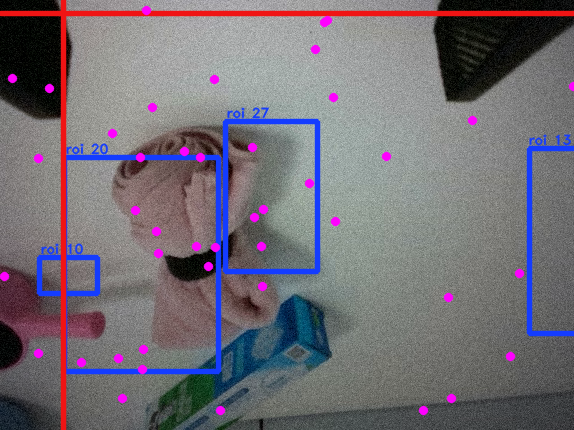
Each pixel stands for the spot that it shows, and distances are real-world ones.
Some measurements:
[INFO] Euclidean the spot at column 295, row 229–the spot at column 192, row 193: 14 cm
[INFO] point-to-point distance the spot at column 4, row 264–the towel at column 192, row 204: 24 cm
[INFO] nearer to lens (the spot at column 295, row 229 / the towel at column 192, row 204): the towel at column 192, row 204
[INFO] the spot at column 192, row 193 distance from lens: 29 cm
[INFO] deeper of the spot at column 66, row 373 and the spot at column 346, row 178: the spot at column 66, row 373
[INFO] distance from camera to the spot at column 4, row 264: 42 cm
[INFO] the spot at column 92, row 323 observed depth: 37 cm
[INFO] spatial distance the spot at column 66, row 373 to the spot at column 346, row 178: 39 cm
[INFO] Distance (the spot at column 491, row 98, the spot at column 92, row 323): 36 cm
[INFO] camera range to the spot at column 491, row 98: 34 cm
